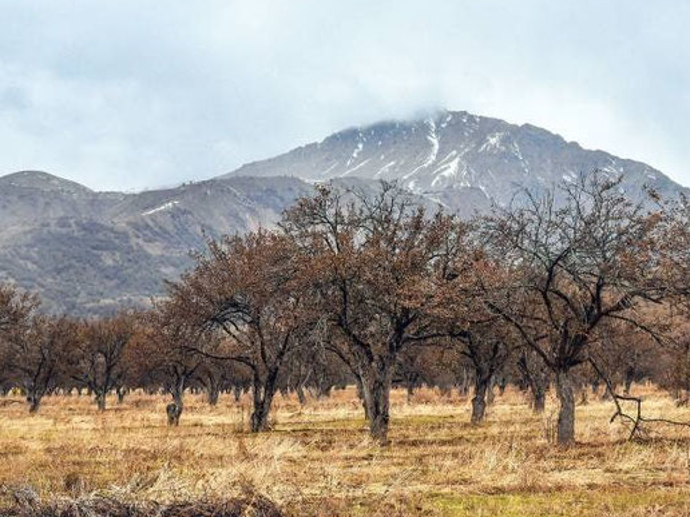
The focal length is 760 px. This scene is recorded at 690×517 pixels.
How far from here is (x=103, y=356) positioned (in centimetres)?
7555

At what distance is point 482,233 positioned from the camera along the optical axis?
28.6m

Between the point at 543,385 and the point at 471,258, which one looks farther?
the point at 543,385

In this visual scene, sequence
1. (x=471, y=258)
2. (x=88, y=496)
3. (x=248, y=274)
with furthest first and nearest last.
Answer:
(x=248, y=274) → (x=471, y=258) → (x=88, y=496)

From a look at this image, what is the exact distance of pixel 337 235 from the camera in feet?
104

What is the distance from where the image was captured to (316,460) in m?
22.7

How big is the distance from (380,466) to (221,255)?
21523 millimetres

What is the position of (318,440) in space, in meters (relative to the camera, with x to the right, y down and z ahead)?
(-0.99, 7.18, 29.81)

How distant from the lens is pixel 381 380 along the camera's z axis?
102ft

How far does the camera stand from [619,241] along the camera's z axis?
80.4ft

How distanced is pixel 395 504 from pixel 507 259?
15522 millimetres

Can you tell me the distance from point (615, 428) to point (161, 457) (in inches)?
723

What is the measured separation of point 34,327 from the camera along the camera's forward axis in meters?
65.6

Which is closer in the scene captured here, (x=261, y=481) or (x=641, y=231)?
(x=261, y=481)

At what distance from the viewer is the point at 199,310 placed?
129 feet

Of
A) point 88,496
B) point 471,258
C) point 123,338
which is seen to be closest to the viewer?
point 88,496

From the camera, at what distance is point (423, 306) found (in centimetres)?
2767

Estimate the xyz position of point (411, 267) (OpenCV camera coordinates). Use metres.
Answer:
(2.68, 0.39, 30.17)

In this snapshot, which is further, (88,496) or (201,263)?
(201,263)

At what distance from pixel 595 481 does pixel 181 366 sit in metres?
49.3

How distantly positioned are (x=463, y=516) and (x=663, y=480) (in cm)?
588

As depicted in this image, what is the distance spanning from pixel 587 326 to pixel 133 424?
2809 cm

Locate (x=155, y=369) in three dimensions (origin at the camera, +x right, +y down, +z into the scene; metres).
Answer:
(-17.85, 10.57, 72.87)
